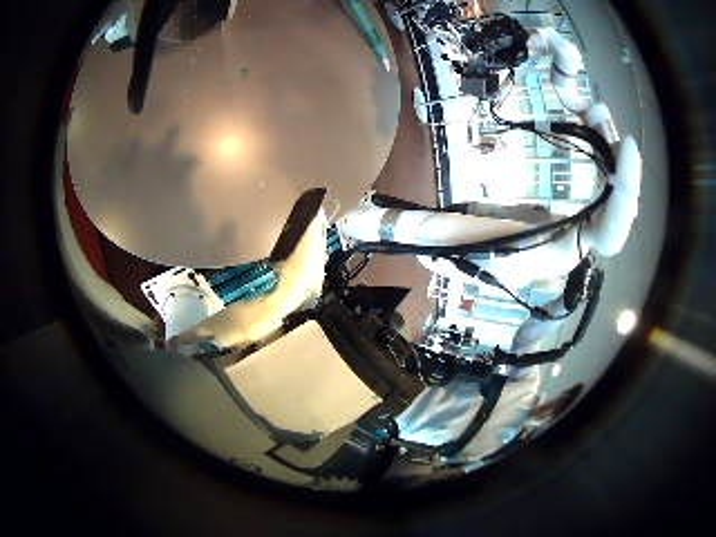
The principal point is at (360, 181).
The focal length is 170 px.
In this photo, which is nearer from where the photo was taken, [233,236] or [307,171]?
[233,236]

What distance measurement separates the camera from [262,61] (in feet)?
0.71

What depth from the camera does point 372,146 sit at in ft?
1.41

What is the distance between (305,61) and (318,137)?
0.16 m

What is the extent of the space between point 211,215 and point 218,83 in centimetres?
18.7

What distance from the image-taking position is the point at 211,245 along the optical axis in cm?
17.5

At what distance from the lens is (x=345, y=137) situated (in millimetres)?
360

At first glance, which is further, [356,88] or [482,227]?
[356,88]

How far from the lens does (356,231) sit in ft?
1.37

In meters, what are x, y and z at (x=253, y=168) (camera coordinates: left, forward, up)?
(0.158, 0.225, 0.019)

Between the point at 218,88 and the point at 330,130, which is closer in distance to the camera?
the point at 218,88

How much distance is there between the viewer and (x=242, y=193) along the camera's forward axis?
0.700ft

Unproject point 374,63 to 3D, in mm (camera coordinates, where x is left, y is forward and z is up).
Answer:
(-41, 435, 347)

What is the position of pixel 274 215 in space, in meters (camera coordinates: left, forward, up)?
(0.138, 0.249, -0.055)

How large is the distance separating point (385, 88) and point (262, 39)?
0.37 m

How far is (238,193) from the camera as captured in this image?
0.21 metres

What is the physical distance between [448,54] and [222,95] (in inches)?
16.29

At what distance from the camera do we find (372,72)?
428 millimetres

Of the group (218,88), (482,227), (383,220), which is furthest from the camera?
(383,220)

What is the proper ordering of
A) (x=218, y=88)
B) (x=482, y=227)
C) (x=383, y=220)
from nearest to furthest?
(x=218, y=88)
(x=482, y=227)
(x=383, y=220)

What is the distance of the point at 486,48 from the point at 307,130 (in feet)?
1.33

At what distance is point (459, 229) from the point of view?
26.5cm

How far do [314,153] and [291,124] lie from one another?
66 mm
